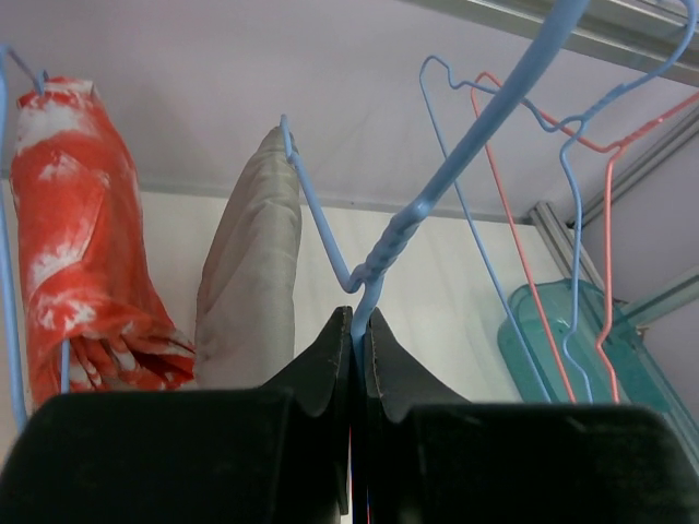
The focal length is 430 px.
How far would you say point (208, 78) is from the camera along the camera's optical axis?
543mm

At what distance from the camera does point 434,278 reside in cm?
74.7

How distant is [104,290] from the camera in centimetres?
27.2

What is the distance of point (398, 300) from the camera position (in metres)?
0.693

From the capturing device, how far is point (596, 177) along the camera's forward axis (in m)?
0.893

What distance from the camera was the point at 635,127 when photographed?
30.74 inches

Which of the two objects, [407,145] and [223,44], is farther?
[407,145]

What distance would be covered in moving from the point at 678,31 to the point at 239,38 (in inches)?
17.37

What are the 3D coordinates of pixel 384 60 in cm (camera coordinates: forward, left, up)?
(57.2, -4.0, 27.2)

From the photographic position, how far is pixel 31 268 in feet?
0.870

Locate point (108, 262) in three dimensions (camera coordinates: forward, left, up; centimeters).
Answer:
(29.4, 17.1, 0.0)

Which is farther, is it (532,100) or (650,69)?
(532,100)

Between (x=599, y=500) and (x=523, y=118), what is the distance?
77.7 cm

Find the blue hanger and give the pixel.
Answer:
[382, 246]

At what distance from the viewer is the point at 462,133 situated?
28.17 inches

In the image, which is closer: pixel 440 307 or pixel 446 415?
pixel 446 415

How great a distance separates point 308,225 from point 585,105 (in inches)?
20.04

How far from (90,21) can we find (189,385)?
0.424 meters
